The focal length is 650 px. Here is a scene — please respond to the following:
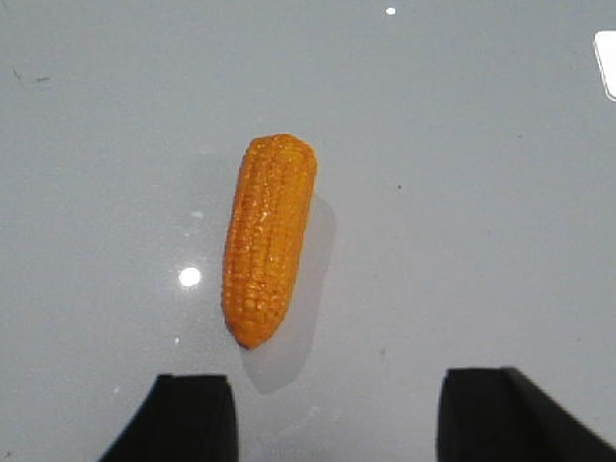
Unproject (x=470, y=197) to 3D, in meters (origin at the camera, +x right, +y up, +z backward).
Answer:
(0.104, 0.021, -0.410)

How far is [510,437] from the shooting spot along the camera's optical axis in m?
0.090

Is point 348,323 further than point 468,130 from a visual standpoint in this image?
No

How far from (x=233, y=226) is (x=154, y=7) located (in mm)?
261

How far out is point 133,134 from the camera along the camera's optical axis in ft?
1.494

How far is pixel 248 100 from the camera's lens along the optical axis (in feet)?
1.541

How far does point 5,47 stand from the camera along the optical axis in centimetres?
51.4

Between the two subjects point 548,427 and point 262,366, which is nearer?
point 548,427

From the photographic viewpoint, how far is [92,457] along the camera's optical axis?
12.96 inches

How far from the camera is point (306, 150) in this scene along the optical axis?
393mm

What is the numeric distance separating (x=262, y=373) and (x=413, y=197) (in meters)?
0.149

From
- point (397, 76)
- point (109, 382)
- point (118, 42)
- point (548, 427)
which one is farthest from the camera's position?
point (118, 42)

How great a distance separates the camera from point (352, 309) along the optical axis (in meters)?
0.370

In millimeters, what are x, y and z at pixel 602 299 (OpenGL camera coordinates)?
(167, -39, -365)

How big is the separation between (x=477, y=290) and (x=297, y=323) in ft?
0.347

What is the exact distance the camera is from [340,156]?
17.13 inches

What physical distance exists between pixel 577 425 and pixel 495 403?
0.013 meters

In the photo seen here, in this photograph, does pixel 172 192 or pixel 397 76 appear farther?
pixel 397 76

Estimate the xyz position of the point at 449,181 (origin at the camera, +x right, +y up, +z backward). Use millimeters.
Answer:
(92, 32, -418)

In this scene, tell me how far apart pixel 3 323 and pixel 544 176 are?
34.1 cm

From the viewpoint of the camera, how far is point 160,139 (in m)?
0.451

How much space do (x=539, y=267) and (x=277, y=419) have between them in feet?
0.577

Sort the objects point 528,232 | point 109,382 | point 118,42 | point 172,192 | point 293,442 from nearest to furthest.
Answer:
1. point 293,442
2. point 109,382
3. point 528,232
4. point 172,192
5. point 118,42
